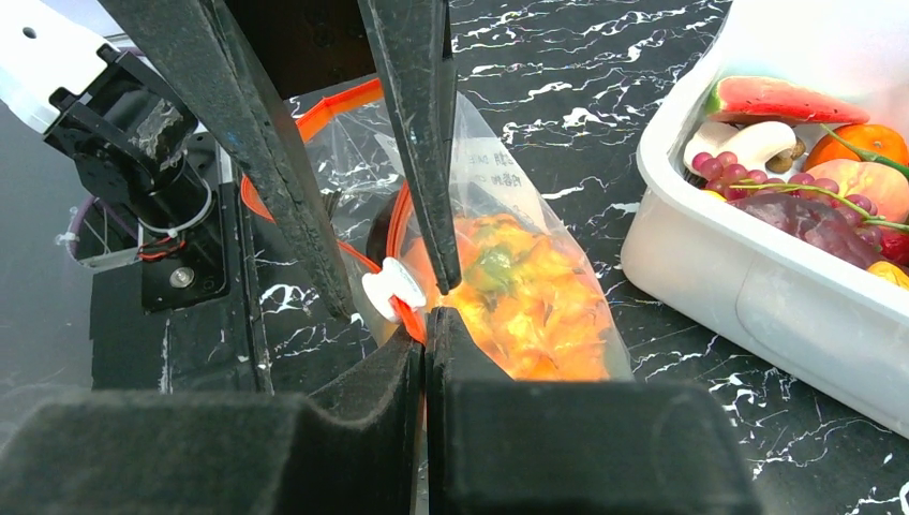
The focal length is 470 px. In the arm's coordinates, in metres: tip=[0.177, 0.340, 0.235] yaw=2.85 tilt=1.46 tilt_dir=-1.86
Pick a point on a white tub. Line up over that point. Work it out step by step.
White tub: pixel (803, 308)
Where the gripper would land: (429, 315)
Offset right in the picture ≈ 0.222 m
Offset up in the picture ≈ 0.058 m
Picture right, in the arm's axes = (cos(yaw), sin(yaw)) = (cos(2.85), sin(2.85)) = (-0.958, 0.287)
Picture up, in the arm's axes = (-sin(yaw), cos(yaw)) = (-0.287, -0.958)
Move = offset right × picture right + offset up × picture up = 0.222 × (-0.958, 0.287) + 0.058 × (-0.287, -0.958) = (-0.229, 0.008) m
Target = tip + move = (0.177, 0.340) + (-0.229, 0.008) = (-0.052, 0.348) m
Distance to move = √((-0.229)² + 0.008²) = 0.229 m
Lined up before the move (within 0.02 m)? 0.229 ≥ 0.02, so no
